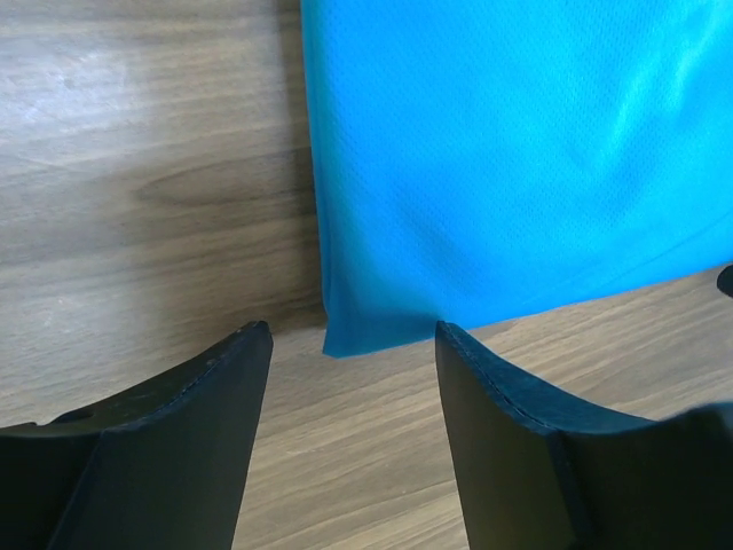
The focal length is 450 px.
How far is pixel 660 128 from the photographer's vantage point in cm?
14.2

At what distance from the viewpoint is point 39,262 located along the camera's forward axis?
0.12m

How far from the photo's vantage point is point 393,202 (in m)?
0.13

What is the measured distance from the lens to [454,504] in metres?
0.23

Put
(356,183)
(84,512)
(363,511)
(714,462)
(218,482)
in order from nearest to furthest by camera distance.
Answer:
(714,462)
(84,512)
(218,482)
(356,183)
(363,511)

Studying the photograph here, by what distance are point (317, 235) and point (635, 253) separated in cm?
11.3

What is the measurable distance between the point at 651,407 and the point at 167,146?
0.28m

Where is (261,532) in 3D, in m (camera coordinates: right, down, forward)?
(-0.047, 0.110, 0.194)

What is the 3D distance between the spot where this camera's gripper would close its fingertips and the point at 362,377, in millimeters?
37

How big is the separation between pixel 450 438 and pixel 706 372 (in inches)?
9.04

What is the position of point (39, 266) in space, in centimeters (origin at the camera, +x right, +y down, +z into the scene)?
(-9.3, -0.4, 12.5)

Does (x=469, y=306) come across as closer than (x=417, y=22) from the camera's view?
No

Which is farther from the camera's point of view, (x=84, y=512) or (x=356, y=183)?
(x=356, y=183)

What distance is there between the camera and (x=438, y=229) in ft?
0.44

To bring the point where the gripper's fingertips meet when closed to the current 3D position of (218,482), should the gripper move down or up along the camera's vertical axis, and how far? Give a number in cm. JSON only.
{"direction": "down", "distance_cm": 2.8}

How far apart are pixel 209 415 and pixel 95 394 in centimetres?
7.8

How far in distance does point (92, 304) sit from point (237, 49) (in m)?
0.09

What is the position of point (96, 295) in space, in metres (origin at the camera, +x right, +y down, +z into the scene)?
(-0.082, 0.004, 0.133)

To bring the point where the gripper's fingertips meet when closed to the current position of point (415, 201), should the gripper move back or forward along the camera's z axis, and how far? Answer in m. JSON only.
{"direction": "back", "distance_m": 0.022}

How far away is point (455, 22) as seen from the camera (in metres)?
0.11

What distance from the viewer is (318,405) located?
17.7cm

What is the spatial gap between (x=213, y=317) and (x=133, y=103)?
6.7cm

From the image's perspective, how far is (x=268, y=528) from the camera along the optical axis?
0.638ft

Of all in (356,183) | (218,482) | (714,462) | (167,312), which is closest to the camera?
(714,462)

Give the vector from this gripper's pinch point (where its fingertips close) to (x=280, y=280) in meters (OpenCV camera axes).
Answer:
(-0.024, -0.017, 0.001)

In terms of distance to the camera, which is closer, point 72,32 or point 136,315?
point 72,32

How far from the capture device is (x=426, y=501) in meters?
0.22
